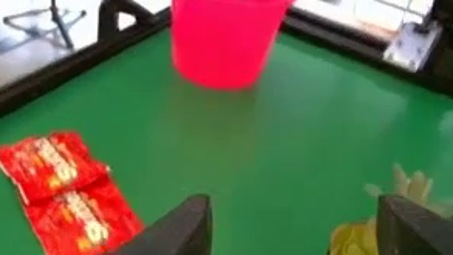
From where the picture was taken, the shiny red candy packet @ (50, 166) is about 41.9 cm away.
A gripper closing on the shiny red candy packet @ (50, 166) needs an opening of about 6.8 cm.
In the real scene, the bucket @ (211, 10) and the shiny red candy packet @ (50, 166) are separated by 22.5 cm, point to point.
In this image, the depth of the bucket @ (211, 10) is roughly 51.7 cm.
